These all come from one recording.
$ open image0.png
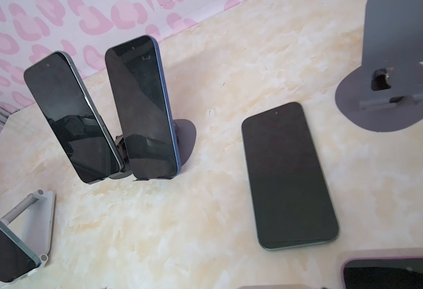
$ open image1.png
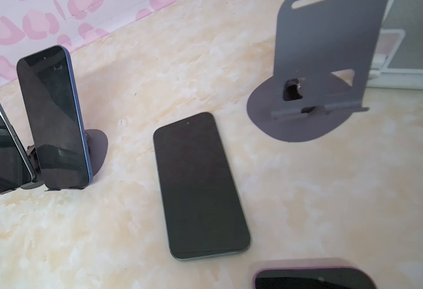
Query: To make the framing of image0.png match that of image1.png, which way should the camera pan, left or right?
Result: Right.
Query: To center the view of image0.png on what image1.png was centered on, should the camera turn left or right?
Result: Right.
